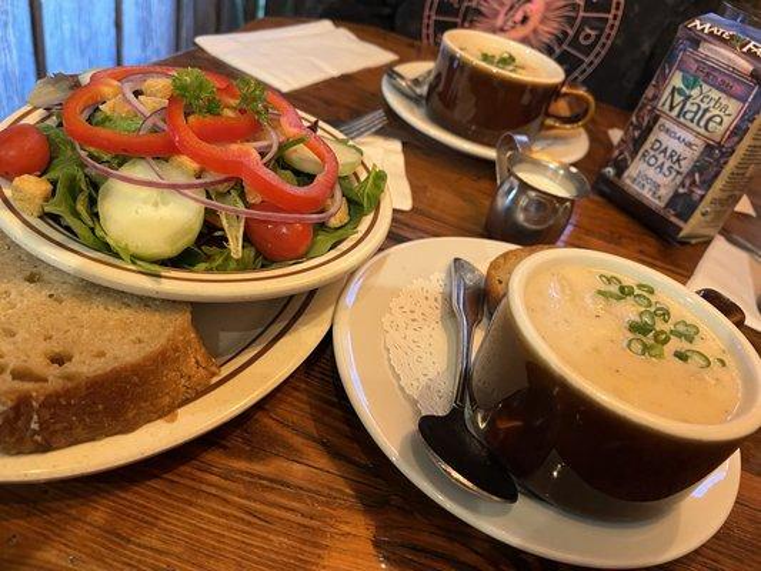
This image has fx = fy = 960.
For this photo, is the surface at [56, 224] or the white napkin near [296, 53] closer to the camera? The surface at [56, 224]
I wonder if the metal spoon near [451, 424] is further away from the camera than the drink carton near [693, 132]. No
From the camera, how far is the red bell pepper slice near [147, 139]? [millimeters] Roughly 452 millimeters
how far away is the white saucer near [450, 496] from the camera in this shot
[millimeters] Roughly 404 millimeters
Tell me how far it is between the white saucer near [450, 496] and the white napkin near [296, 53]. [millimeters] Roughly 492 millimeters
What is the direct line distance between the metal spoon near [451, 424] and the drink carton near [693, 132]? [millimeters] Roughly 320 millimeters
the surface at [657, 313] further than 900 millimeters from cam No
